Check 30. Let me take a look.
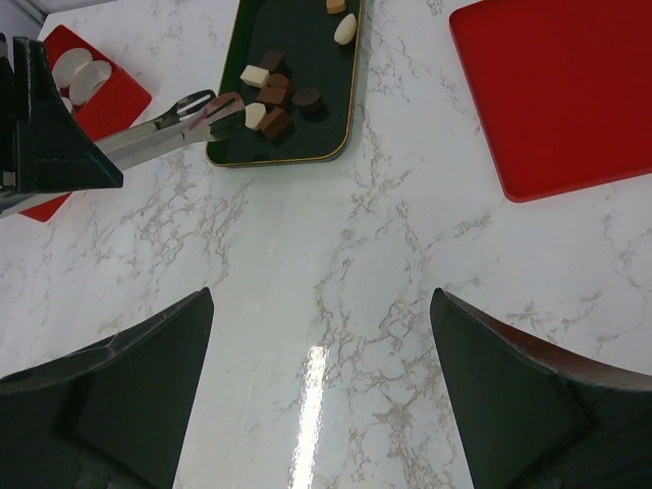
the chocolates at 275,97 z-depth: 48.1 cm
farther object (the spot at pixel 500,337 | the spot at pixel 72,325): the spot at pixel 72,325
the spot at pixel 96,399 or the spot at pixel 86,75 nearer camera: the spot at pixel 96,399
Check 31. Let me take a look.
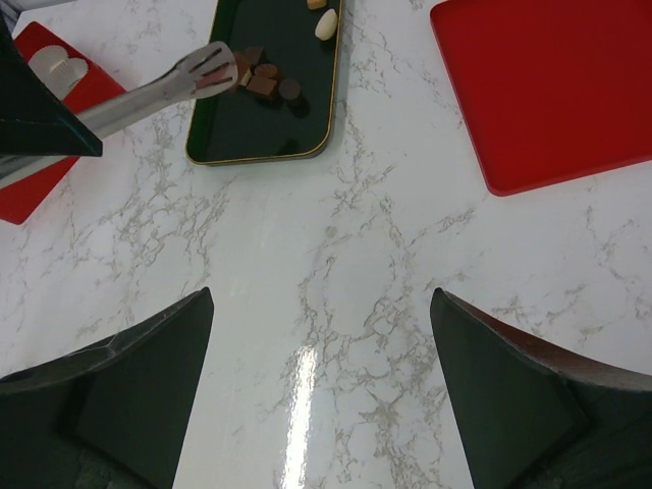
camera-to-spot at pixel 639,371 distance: 29.9 cm
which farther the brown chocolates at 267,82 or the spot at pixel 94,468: the brown chocolates at 267,82
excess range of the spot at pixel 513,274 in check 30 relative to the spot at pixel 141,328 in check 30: 24.8 cm
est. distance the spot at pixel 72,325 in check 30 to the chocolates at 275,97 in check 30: 38.1 cm
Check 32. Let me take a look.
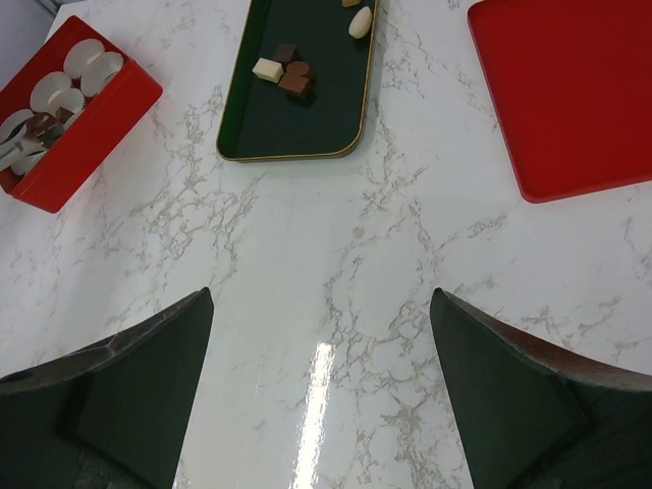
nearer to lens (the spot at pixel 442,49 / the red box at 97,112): the spot at pixel 442,49
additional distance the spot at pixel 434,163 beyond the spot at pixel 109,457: 32.7 cm
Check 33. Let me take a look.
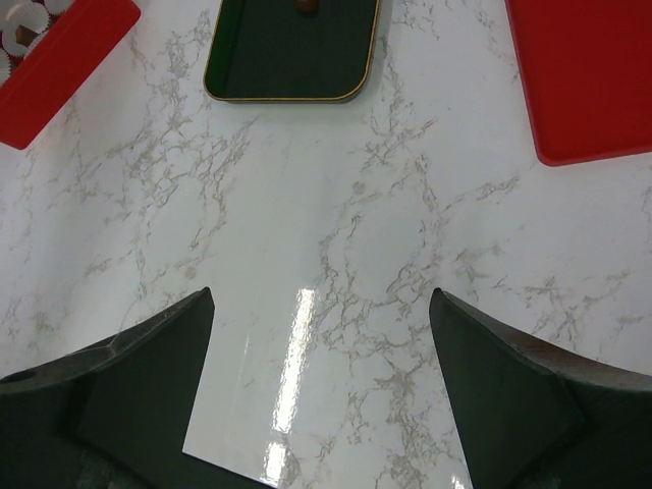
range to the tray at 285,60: 43.0 cm
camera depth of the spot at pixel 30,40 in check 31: 60.2 cm
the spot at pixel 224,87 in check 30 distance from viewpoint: 51.7 cm
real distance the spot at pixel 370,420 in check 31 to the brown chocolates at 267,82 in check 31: 38.8 cm
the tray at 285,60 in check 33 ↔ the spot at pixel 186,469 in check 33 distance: 42.6 cm
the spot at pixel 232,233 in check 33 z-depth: 40.9 cm
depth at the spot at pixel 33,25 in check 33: 51.9 cm
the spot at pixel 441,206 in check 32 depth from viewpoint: 39.0 cm
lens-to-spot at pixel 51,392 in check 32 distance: 6.3 cm
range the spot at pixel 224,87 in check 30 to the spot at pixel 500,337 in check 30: 50.9 cm
